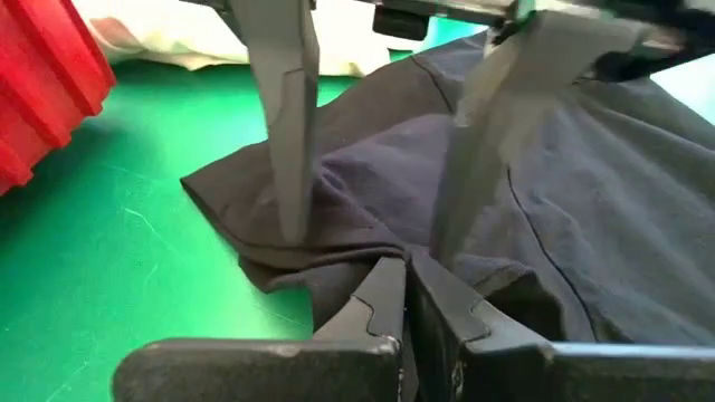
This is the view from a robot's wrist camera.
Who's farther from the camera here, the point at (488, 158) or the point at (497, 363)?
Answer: the point at (488, 158)
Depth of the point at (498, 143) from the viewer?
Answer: 0.112 meters
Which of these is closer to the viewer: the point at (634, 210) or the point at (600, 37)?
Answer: the point at (600, 37)
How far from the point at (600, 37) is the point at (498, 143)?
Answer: 0.038 meters
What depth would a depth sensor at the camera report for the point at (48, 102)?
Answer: 0.210 meters
